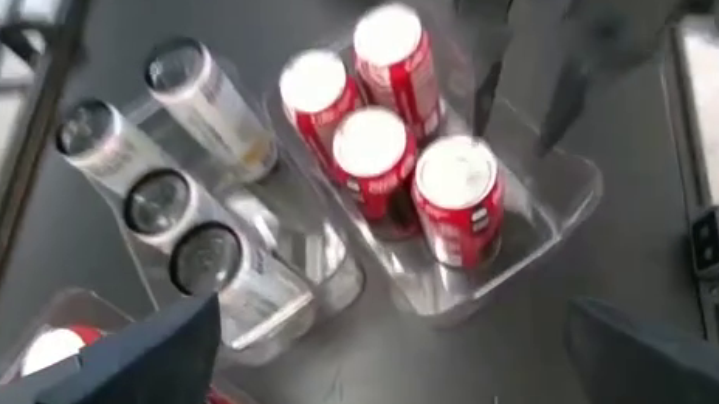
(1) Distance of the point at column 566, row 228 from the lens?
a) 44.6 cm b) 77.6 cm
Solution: a
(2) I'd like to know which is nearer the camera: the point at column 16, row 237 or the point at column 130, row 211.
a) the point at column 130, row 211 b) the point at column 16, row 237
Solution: a
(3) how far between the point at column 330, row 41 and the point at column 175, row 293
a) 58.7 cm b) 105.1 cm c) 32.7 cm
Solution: c
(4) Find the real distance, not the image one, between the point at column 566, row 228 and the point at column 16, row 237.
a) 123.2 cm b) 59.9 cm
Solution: b
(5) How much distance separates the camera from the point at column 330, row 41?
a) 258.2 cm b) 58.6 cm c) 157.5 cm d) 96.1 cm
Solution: b
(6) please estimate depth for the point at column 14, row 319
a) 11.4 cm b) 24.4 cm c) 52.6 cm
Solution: c
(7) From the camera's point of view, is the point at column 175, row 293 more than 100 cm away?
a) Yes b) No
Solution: b
